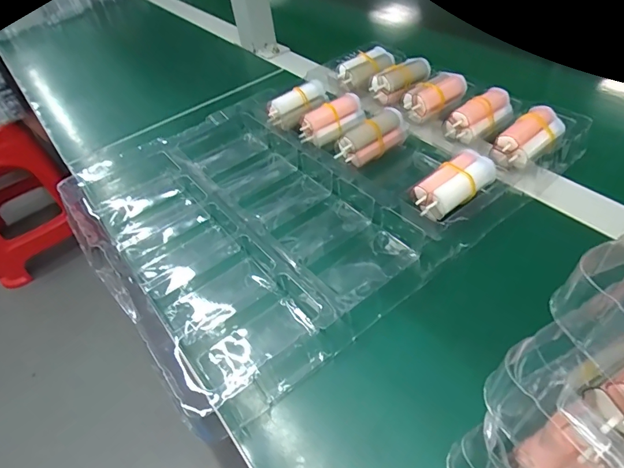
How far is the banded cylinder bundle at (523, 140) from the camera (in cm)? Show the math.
Opposite edges: (498, 163), (555, 112)
Actual size ≈ 6.6 cm
Apparent size = √((555 − 498)² + (163 − 112)²) = 76 px
Focal length ≈ 420 px
Distance = focal length × actual size / apparent size = 420 × 6.6 / 76 = 36.5 cm
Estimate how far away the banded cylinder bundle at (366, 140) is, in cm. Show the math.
Opposite edges: (335, 158), (403, 116)
Actual size ≈ 7.6 cm
Apparent size = √((403 − 335)² + (158 − 116)²) = 80 px
Distance = focal length × actual size / apparent size = 420 × 7.6 / 80 = 39.9 cm
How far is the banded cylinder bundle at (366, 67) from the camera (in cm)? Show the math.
Opposite edges: (342, 82), (388, 51)
Actual size ≈ 6.5 cm
Apparent size = √((388 − 342)² + (82 − 51)²) = 55 px
Distance = focal length × actual size / apparent size = 420 × 6.5 / 55 = 49.6 cm
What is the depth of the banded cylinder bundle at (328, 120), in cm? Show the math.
Opposite edges: (301, 139), (360, 103)
Actual size ≈ 7.0 cm
Apparent size = √((360 − 301)² + (139 − 103)²) = 69 px
Distance = focal length × actual size / apparent size = 420 × 7.0 / 69 = 42.6 cm
